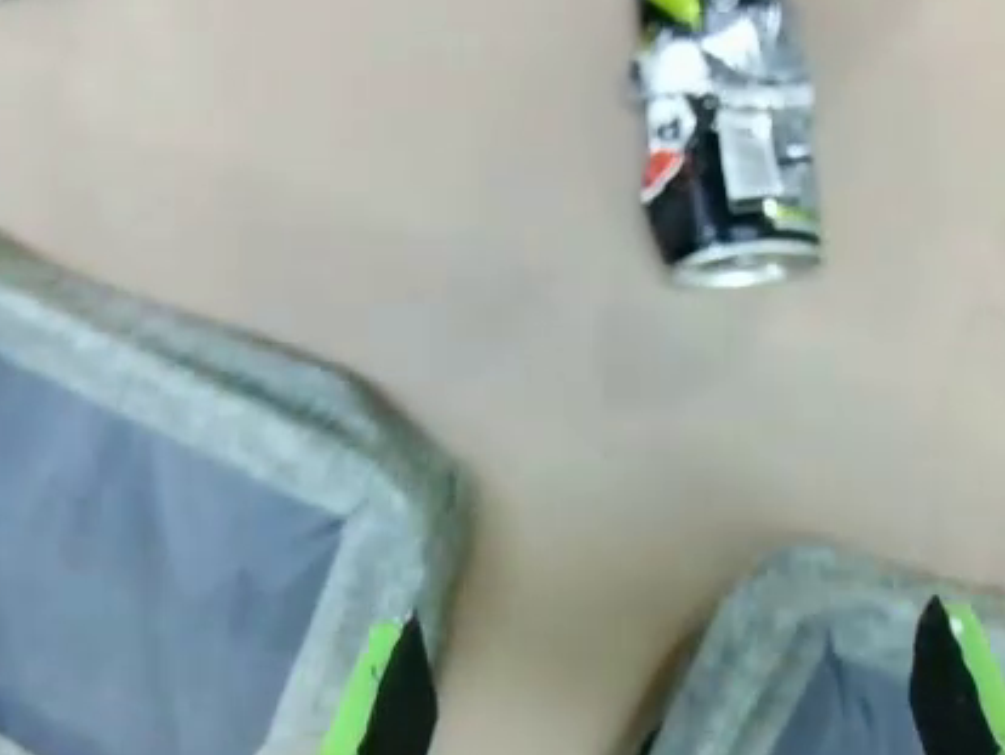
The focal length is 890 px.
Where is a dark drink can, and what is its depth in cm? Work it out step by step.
Location: (719, 110)
Edge pixels: (645, 118), (812, 106)
Apparent size = √((812 − 645)² + (118 − 106)²) = 167 px
Real size ≈ 5.4 cm
Distance from the camera = focal length × real size / apparent size = 890 × 5.4 / 167 = 28.8 cm
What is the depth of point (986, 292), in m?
0.30
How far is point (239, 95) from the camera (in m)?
0.30
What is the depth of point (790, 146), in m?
0.26
